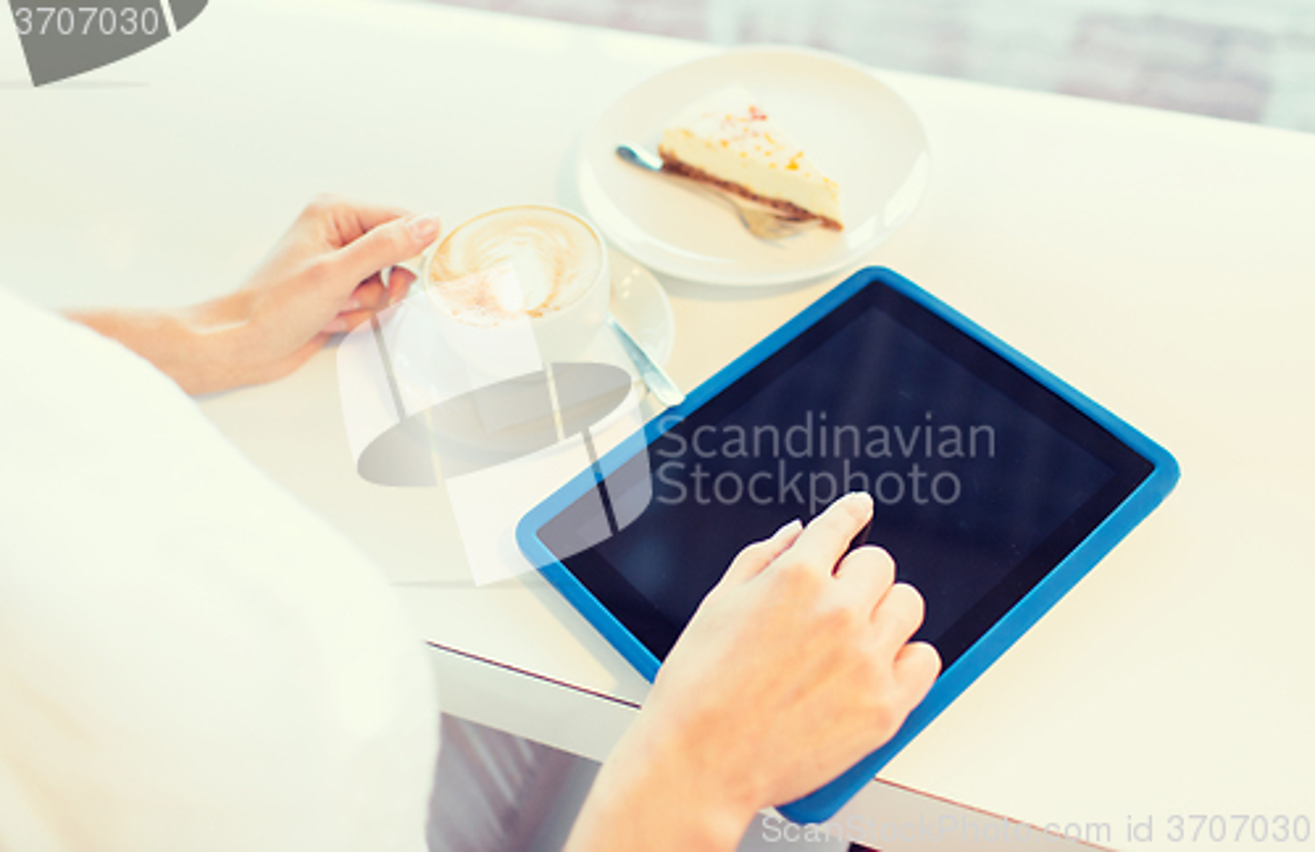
1. distance camera the blue tablet case
a. 98.0 centimeters
b. 58.8 centimeters
b
2. distance camera the slice of cake
a. 77.2 centimeters
b. 52.3 centimeters
a
3. distance camera the white plate at (811, 117)
a. 40.9 centimeters
b. 80.9 centimeters
c. 316.2 centimeters
d. 159.9 centimeters
b
4. distance camera the surface at (464, 256)
a. 34.7 centimeters
b. 69.2 centimeters
b
5. distance camera the white coffee cup
a. 67.8 centimeters
b. 32.1 centimeters
a
6. distance camera the tablet computer
a. 38.4 centimeters
b. 65.6 centimeters
b
7. Is the camera closer to the surface at (222, 642) than to the surface at (758, 732)?
a. No
b. Yes
b
